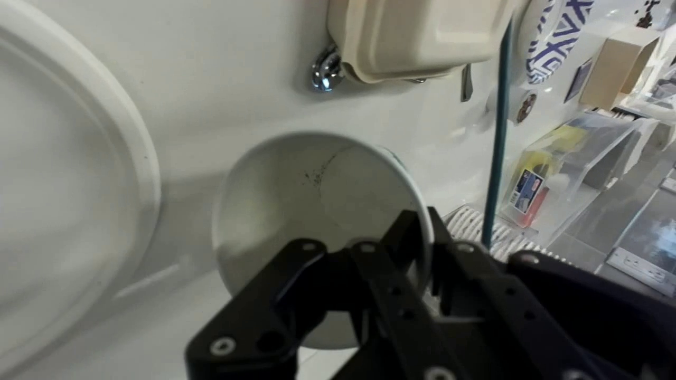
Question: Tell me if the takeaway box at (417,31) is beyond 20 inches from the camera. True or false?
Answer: False

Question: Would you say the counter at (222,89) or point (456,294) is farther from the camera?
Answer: The counter at (222,89)

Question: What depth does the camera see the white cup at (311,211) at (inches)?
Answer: 8.3 inches

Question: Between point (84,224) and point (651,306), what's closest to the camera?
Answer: Point (651,306)

